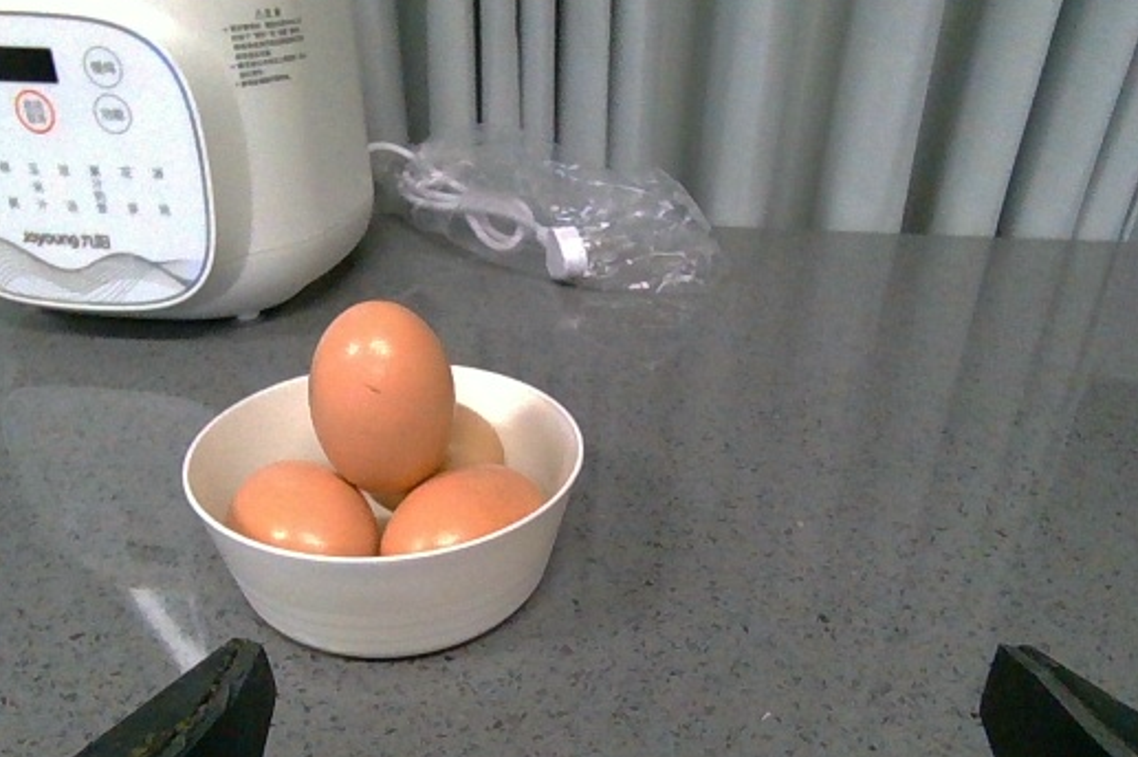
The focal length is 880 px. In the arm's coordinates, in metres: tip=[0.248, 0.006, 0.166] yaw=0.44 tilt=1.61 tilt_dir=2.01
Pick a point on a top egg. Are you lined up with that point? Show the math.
Top egg: at (384, 399)
Where the gripper would land if lowered vertically: below the image
Error right in the image: about -0.053 m
Error up in the image: about 0.146 m
Image right, in the arm's axes = (cos(yaw), sin(yaw)) = (cos(0.44), sin(0.44)) = (0.905, 0.426)
Image up, in the arm's axes = (-sin(yaw), cos(yaw)) = (-0.426, 0.905)
Move = error right * image right + error up * image up = -0.053 * (0.905, 0.426) + 0.146 * (-0.426, 0.905) = (-0.110, 0.110) m
New position = tip + move = (0.248, 0.006) + (-0.110, 0.110) = (0.138, 0.116) m
Distance to move = sqrt((-0.110)^2 + 0.110^2) = 0.156 m
Lined up (within 0.02 m)? 0.156 >= 0.02, so no
